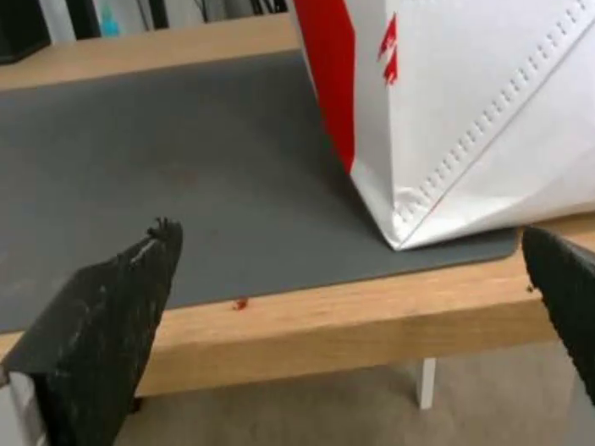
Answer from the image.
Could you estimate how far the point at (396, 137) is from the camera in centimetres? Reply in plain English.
The point at (396, 137) appears at a camera distance of 20.1 cm.

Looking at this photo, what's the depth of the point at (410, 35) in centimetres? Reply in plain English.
From the viewpoint of this photo, the point at (410, 35) is 18.6 cm away.

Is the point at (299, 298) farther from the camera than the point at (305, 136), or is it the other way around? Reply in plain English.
Out of the point at (299, 298) and the point at (305, 136), the one further from the camera is the point at (305, 136).

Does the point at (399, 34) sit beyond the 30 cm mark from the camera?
no

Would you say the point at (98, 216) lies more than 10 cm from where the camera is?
yes

